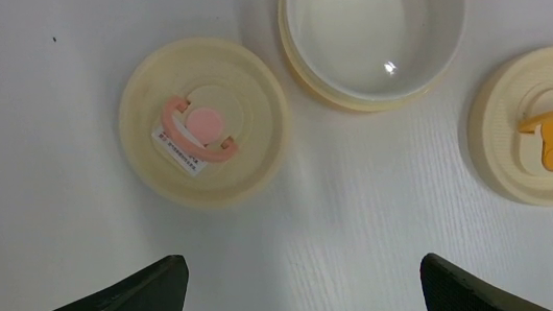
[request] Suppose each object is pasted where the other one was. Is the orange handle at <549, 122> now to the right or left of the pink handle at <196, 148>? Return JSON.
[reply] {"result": "left"}
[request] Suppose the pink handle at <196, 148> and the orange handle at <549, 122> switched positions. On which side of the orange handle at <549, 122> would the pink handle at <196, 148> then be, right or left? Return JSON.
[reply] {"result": "right"}
